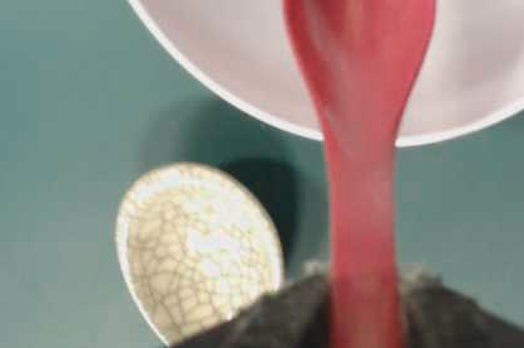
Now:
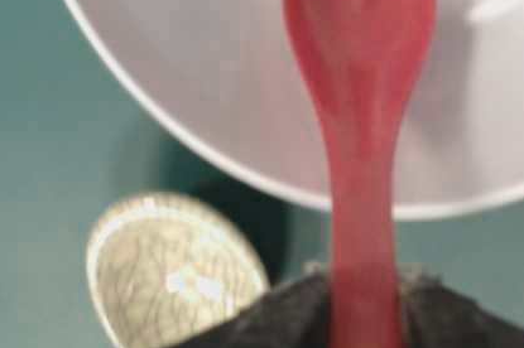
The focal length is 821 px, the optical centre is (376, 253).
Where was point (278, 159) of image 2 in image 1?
[288, 107]
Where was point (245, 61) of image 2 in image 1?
[259, 30]
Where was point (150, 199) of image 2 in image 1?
[175, 170]
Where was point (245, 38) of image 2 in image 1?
[259, 11]
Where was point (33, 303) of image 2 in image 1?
[65, 284]
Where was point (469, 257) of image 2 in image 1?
[461, 223]
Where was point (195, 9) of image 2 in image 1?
out of view
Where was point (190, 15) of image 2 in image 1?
out of view
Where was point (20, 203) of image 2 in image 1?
[56, 187]
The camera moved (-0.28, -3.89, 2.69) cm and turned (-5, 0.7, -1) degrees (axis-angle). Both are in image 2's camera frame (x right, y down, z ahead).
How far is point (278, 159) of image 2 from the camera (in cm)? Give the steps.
Same point in image 1: (288, 107)
Lens distortion: small
Corrected for the turn = (288, 107) rotated by (5, -0.7, 1) degrees = (279, 30)
Shift in y = 30 - 159 = -129 px
Pixels from centre = 30 - 253 = -223 px
Depth = (focal length * move down - pixels from centre * move ahead) / shift = (821 * (-3.89) - (-223) * 2.69) / (-129) = (-3193.69 - (-599.87)) / (-129) = -2593.82 / (-129) = 20.1 cm
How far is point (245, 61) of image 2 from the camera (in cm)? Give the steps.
Same point in image 1: (259, 30)
Lens distortion: small
Corrected for the turn = (259, 30) rotated by (5, -0.7, 1) degrees = (250, -52)
Shift in y = -52 - 61 = -113 px
Pixels from centre = -52 - 253 = -305 px
Depth = (focal length * move down - pixels from centre * move ahead) / shift = (821 * (-3.89) - (-305) * 2.69) / (-113) = (-3193.69 - (-820.45)) / (-113) = -2373.24 / (-113) = 21.0 cm
